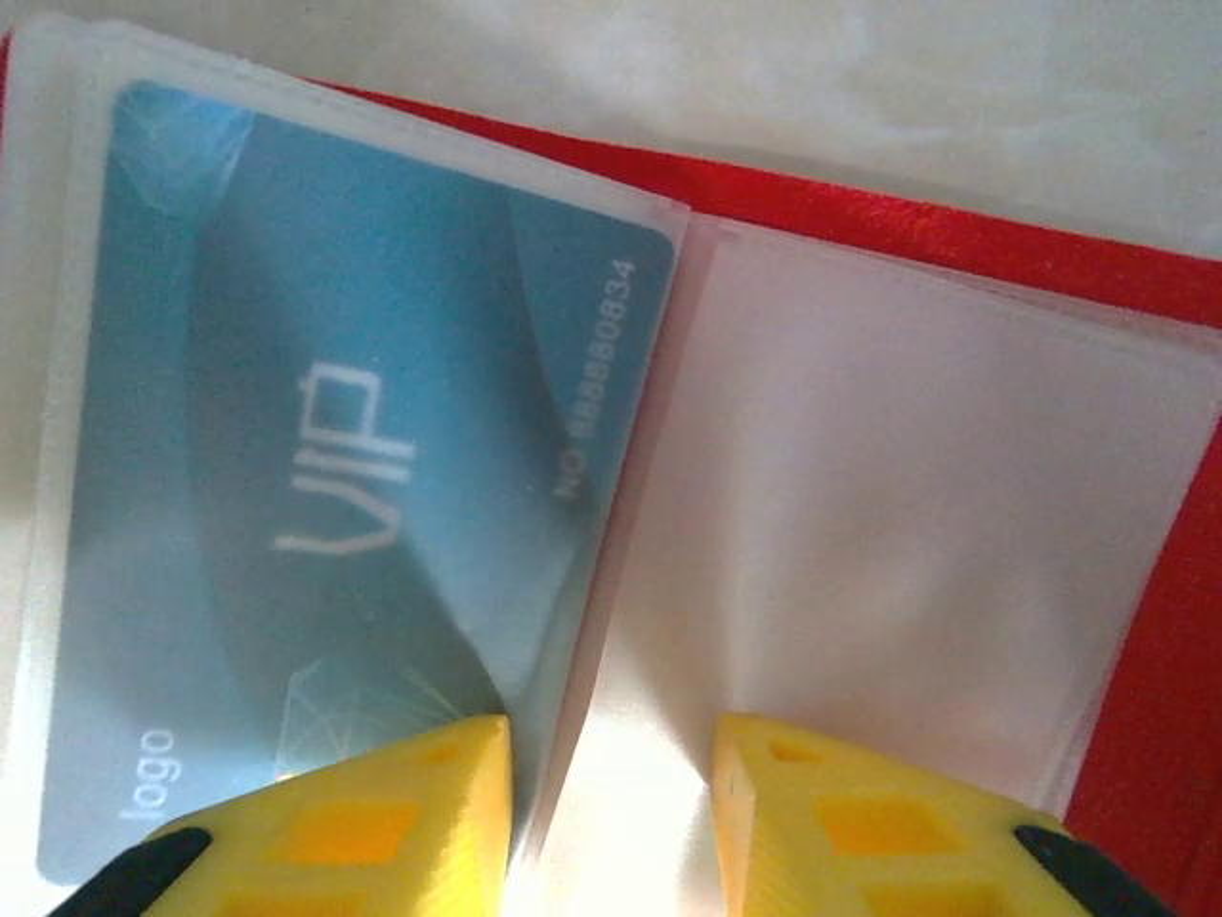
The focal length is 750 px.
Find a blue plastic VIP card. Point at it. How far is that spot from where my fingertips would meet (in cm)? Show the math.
Where the fingertips would meet: at (616, 750), depth ≈ 9.3 cm
Blue plastic VIP card: at (371, 358), depth ≈ 8.1 cm
Ahead = object depth - fingertip depth = 8.1 - 9.3 = -1.2 cm
Right of the fingertips ≈ -2.6 cm
Down from the fingertips ≈ -4.7 cm
Straight-line distance = √(ahead² + right² + down²) = √((-1.2)² + (-2.6)² + (-4.7)²) = 5.5 cm
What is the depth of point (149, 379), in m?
0.08
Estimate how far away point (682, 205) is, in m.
0.08
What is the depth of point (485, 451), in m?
0.08
